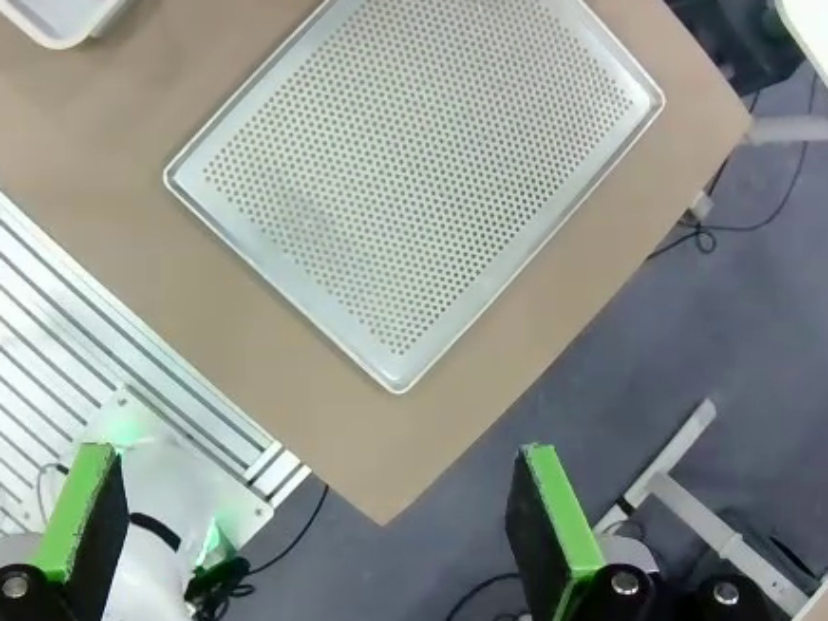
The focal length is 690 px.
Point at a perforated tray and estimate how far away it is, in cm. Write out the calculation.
Pixel: (395, 164)
Opposite edges: (303, 25), (539, 245)
Size in pixels = √((539 − 303)² + (245 − 25)²) = 323 px
True size ≈ 30.6 cm
Distance from the camera = focal length × true size ÷ size in pixels = 690 × 30.6 ÷ 323 = 65.4 cm
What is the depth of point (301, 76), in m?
0.612
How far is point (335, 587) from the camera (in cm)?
165.5
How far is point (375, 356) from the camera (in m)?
0.648
